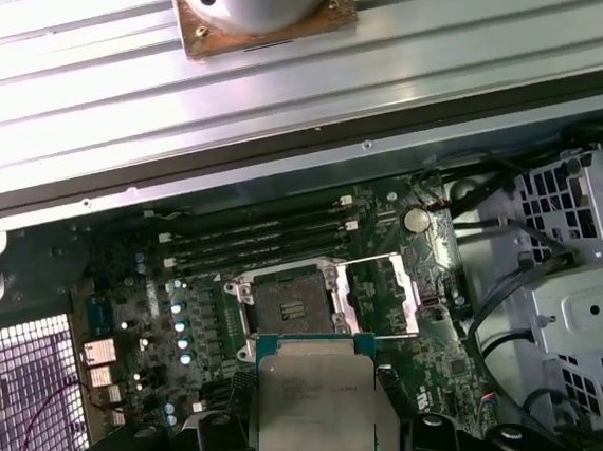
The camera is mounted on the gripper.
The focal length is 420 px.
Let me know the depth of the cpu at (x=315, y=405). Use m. Roughly 0.151m from the viewpoint.
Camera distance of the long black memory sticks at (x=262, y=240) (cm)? It's about 34.4cm away.
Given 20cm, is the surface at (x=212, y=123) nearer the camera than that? no
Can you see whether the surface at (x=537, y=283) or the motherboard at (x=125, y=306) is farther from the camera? The motherboard at (x=125, y=306) is deeper.
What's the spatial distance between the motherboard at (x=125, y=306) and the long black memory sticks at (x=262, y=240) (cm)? Estimated: 12.6cm.
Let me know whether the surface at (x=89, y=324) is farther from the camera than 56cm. no
